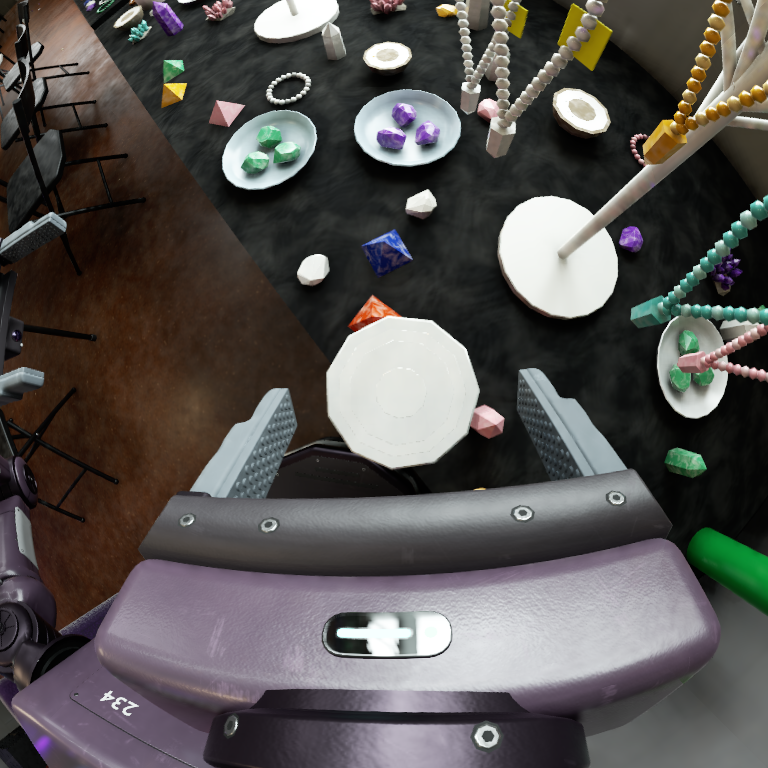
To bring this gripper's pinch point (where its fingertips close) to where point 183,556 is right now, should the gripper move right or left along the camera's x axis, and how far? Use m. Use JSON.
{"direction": "left", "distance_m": 0.049}

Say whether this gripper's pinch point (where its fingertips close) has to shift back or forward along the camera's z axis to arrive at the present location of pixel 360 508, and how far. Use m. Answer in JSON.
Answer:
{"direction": "back", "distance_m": 0.090}

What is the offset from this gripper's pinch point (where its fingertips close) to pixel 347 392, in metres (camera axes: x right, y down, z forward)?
(-0.027, -0.002, 0.029)

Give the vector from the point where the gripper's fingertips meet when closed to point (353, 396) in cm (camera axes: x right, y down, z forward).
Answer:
(-2.4, 0.0, 2.9)

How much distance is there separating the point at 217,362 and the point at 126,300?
1.764 ft

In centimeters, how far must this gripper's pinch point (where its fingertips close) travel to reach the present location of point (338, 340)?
26.2

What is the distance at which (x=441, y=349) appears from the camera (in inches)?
7.42

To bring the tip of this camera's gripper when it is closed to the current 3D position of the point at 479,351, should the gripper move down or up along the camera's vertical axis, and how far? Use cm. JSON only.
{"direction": "up", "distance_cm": 4.2}

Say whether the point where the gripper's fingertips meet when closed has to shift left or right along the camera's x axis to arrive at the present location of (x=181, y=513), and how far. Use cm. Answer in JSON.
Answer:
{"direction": "left", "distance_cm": 5.5}

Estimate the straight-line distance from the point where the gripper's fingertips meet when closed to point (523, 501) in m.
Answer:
0.098

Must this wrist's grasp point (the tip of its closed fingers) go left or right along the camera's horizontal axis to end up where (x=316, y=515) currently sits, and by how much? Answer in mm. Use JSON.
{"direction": "left", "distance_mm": 22}

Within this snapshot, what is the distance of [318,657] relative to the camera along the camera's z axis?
4.4cm

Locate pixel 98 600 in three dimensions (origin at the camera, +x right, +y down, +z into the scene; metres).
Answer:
(-1.421, 1.078, 1.282)

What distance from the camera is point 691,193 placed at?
1.213 ft

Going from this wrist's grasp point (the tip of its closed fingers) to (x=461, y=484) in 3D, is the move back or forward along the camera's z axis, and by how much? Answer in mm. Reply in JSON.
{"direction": "forward", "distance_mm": 236}

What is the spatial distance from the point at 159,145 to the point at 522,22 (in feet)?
5.950

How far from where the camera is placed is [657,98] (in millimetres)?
371

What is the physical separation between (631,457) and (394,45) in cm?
62.9

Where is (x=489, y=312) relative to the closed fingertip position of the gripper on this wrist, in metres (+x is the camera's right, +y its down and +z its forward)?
(0.107, -0.085, 0.235)

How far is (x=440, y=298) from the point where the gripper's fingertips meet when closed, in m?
0.265
